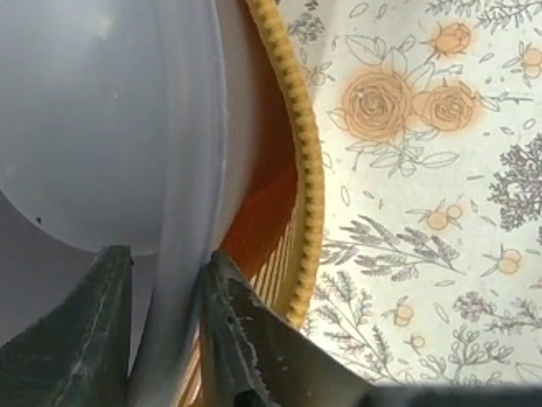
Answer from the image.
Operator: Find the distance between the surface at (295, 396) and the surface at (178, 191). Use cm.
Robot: 7.2 centimetres
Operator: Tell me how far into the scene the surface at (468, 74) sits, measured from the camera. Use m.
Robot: 0.428 metres
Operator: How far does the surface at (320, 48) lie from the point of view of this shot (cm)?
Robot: 43.4 centimetres
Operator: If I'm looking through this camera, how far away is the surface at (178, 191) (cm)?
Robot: 14.2 centimetres
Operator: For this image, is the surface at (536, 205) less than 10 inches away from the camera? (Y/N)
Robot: N
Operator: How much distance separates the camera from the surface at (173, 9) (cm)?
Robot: 14.0 centimetres
